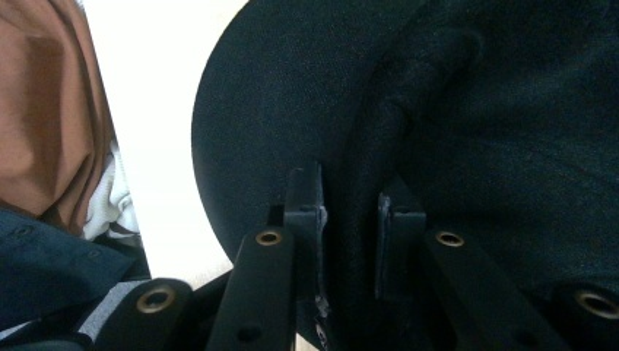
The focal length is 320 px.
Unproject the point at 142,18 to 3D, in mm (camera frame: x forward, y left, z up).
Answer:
(313, 166, 156)

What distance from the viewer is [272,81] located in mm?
147

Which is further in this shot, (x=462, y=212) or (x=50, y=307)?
(x=50, y=307)

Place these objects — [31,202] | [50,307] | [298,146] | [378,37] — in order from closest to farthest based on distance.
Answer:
1. [378,37]
2. [298,146]
3. [31,202]
4. [50,307]

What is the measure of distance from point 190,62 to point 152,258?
199mm

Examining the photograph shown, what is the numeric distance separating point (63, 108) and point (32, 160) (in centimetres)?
6.0

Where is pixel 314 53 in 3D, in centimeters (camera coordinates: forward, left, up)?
(13.9, -0.2, 5.3)

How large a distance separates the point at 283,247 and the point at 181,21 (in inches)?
12.75

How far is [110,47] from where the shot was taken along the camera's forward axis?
0.31 metres

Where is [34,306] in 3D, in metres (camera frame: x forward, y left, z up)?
(0.356, 0.310, -0.148)

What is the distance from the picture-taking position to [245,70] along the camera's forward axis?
5.89 inches

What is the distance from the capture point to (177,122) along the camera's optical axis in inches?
12.46

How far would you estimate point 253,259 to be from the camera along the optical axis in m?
0.07

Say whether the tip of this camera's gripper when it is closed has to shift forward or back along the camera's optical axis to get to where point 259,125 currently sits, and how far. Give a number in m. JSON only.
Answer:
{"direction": "forward", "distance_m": 0.040}

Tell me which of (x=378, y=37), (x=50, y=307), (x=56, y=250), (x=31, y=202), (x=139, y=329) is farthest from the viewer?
(x=50, y=307)

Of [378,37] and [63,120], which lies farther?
[63,120]

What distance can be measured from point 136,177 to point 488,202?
30.4 centimetres

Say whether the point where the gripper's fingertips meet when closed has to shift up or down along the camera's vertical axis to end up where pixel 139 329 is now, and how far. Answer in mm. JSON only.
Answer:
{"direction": "down", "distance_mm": 18}

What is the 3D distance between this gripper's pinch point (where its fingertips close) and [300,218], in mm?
36

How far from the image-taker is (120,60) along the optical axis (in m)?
0.31

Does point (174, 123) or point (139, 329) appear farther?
point (174, 123)

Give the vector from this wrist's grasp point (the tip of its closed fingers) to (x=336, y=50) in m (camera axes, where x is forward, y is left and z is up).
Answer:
(0.023, -0.003, 0.060)

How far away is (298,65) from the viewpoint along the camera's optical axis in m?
0.14

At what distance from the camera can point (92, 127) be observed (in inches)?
13.40

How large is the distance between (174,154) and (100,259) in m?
0.19

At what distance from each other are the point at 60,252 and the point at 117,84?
0.647ft

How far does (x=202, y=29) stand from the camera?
0.32 metres
